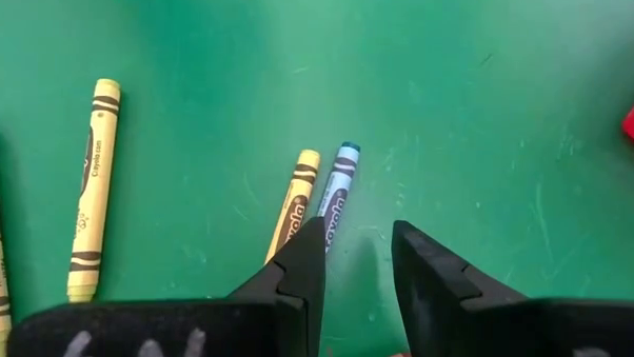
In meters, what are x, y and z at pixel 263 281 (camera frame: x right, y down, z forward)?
(-0.010, 0.020, 0.066)

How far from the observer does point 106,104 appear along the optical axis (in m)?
0.132

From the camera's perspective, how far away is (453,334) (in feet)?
0.215

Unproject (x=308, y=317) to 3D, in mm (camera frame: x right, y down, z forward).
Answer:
(-2, 28, 70)

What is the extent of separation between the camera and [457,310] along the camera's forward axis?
64 millimetres

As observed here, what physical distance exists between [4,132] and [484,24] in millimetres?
220

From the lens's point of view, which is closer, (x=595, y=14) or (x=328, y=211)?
(x=328, y=211)

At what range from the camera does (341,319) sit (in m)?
0.126

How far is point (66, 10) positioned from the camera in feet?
0.509

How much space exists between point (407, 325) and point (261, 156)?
0.280 feet

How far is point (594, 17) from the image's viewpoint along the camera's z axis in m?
0.178

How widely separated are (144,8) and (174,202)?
0.305 ft

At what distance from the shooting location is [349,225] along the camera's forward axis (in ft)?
0.450

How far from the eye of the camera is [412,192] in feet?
0.470

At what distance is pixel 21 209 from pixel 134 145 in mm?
44

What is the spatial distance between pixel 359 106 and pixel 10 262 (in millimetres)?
143

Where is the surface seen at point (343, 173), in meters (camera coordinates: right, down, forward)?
(0.011, -0.002, 0.136)

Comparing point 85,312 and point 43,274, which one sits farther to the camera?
point 43,274

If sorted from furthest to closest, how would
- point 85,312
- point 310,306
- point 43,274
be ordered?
1. point 43,274
2. point 310,306
3. point 85,312

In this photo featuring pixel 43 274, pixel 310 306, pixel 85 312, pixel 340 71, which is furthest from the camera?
pixel 340 71

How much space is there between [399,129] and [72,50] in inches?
5.75

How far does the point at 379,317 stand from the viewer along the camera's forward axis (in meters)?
0.127

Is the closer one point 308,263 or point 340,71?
point 308,263
